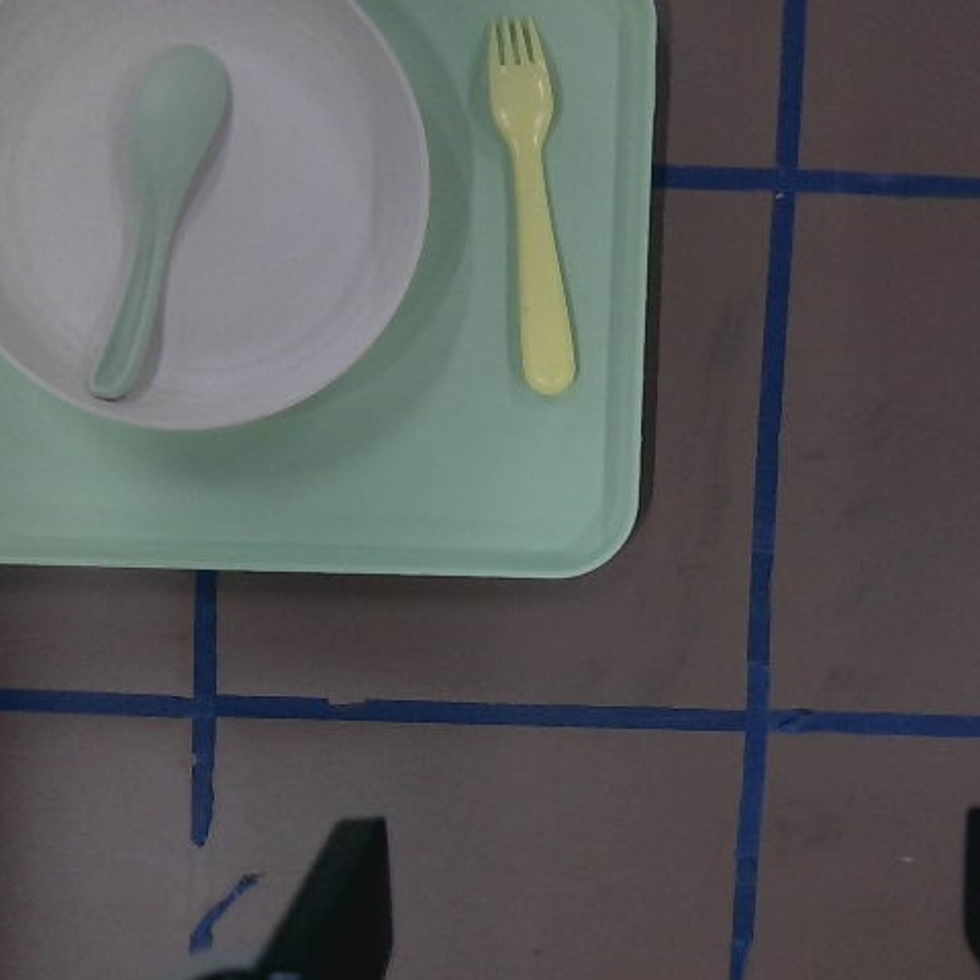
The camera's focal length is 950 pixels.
Query: Is the pale grey-green spoon on the gripper's right or left side?
Result: left
Query: Is the fork on the gripper's right or left side?
Result: left
Query: Is the plate at pixel (299,243) on the gripper's right or left side?
Result: left
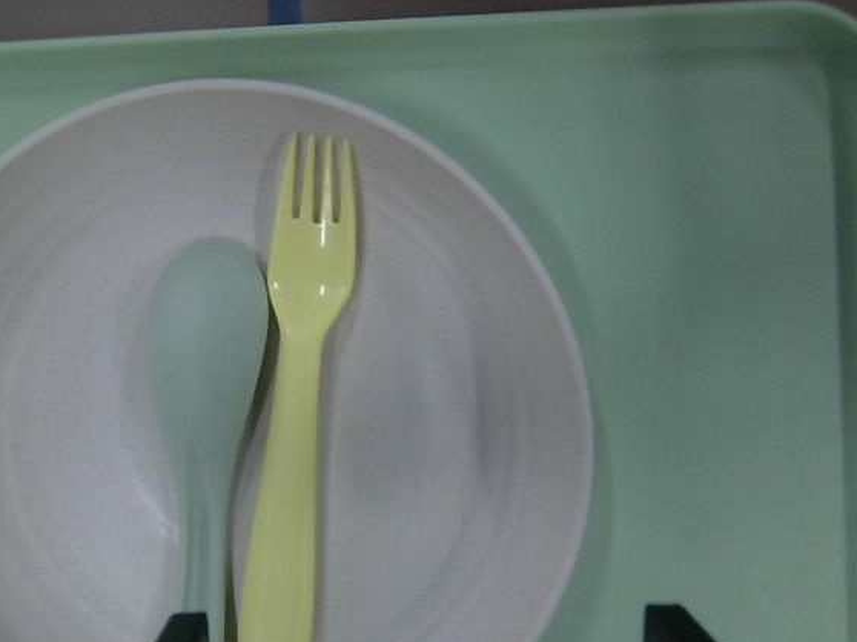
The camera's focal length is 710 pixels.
Query: Is the fork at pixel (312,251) on the gripper's right or left side?
Result: left
Query: Is the plate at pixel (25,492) on the gripper's right or left side?
Result: left
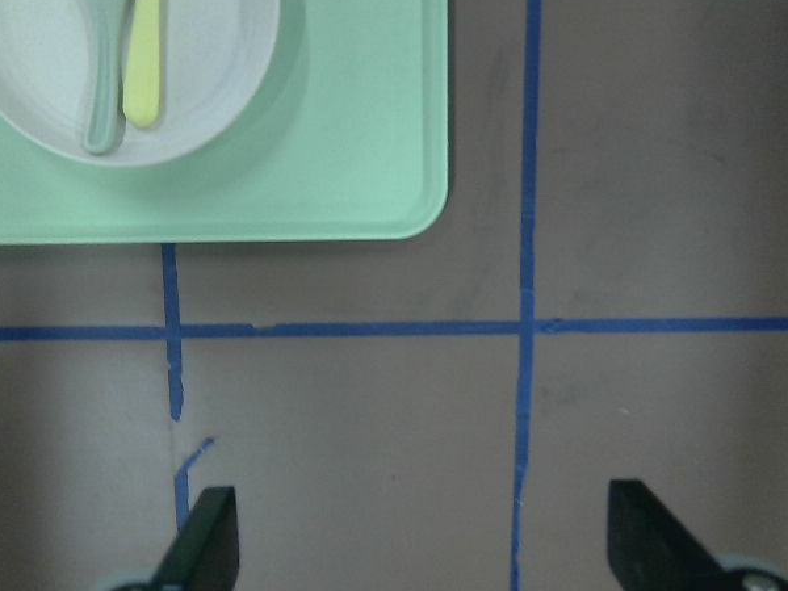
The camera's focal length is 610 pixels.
Query: Is the plate at pixel (19,25) on the gripper's right or left side?
Result: left
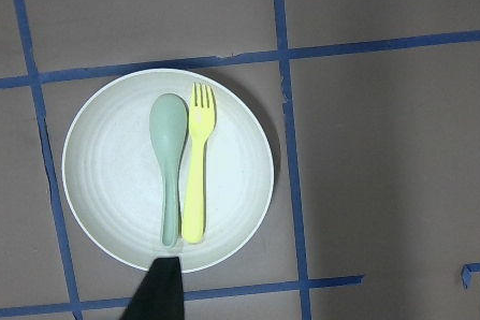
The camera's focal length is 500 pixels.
Query: Is the plate at pixel (111,172) on the gripper's right or left side?
Result: left
